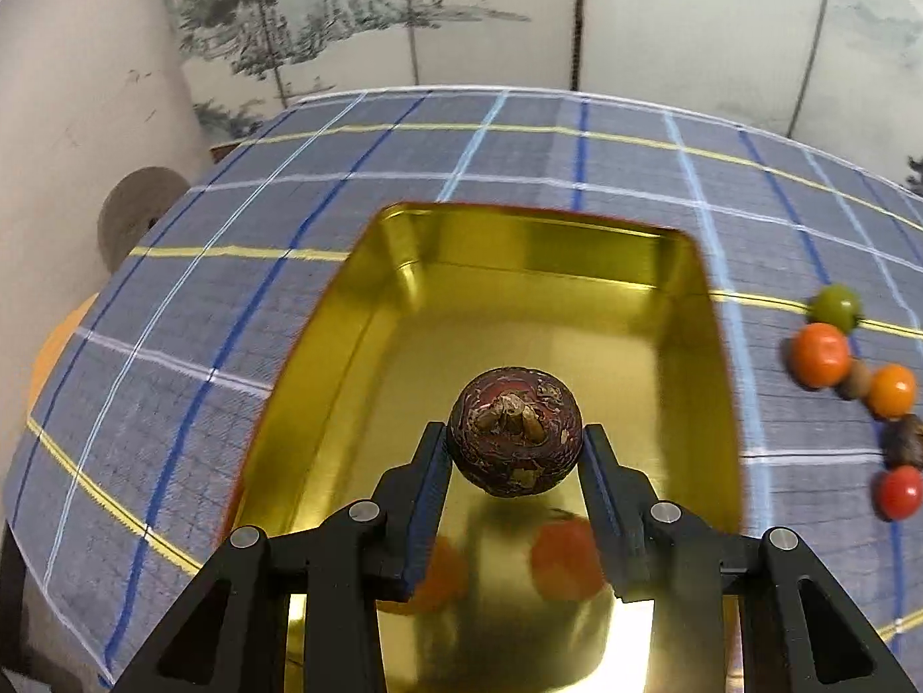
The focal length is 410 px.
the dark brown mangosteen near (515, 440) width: 39 millimetres
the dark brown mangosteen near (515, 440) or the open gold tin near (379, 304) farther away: The open gold tin
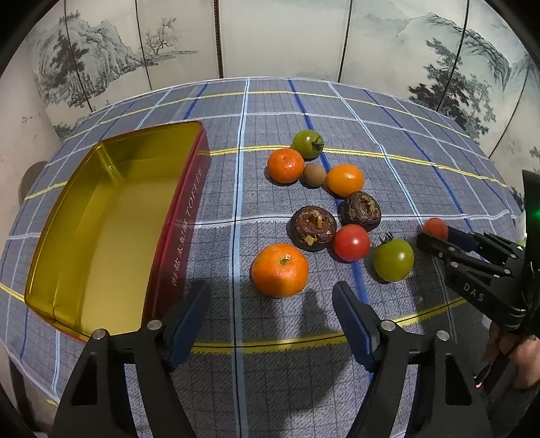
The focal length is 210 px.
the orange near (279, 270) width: 41 millimetres
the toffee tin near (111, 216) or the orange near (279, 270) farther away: The toffee tin
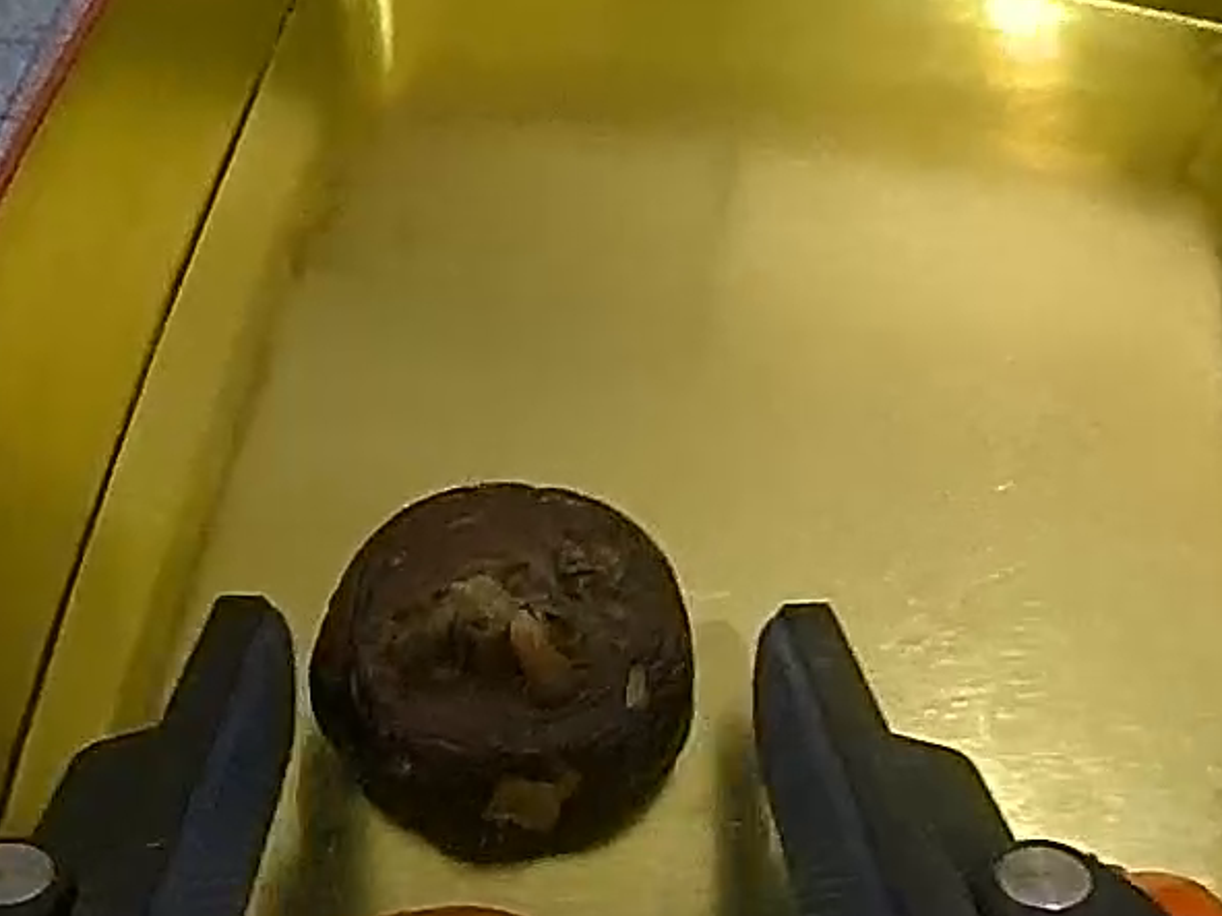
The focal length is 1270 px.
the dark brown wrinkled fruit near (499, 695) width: 39 millimetres
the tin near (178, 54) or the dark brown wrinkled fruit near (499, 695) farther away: The tin
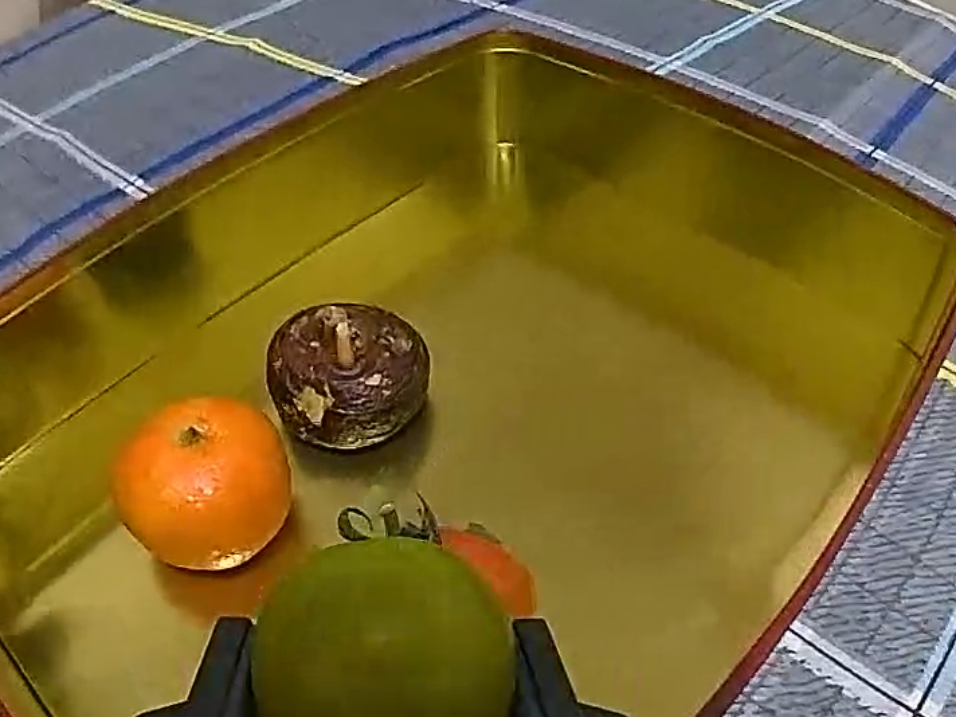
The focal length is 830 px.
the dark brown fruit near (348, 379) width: 40 millimetres
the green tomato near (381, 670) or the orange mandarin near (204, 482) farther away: The orange mandarin
